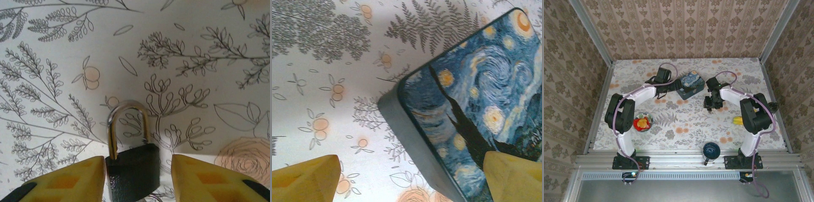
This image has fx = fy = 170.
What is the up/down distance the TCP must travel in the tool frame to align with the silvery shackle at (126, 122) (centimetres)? 1.7 cm up
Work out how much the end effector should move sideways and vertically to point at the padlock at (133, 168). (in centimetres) 0.3 cm left; 0.0 cm down
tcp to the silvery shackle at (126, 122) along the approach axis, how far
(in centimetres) 1.6 cm
